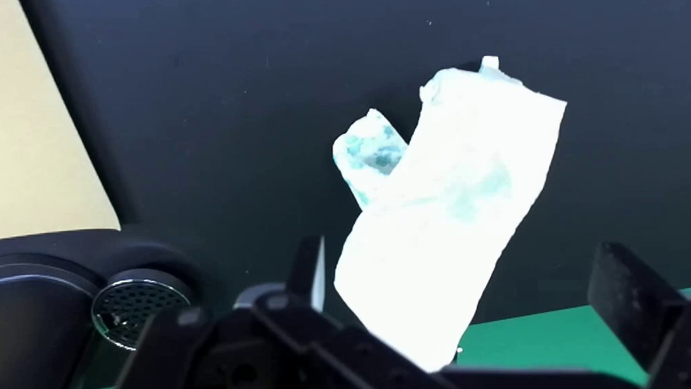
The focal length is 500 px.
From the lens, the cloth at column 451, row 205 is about 0.282 meters away.
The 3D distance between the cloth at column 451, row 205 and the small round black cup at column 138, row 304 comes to 0.318 meters.
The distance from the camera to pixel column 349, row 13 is 0.369 meters.
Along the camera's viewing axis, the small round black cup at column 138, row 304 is 0.459 meters out.
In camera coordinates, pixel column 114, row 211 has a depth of 0.428 meters.
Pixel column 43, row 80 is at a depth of 0.372 meters.
